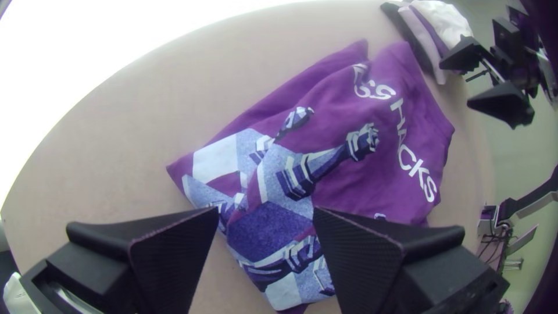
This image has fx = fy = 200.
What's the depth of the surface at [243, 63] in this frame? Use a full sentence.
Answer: Measured from the camera, the surface at [243, 63] is 8.1 inches away.
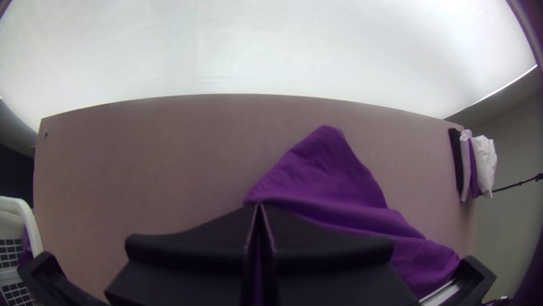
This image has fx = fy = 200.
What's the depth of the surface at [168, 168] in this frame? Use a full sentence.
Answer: Measured from the camera, the surface at [168, 168] is 6.8 inches away.
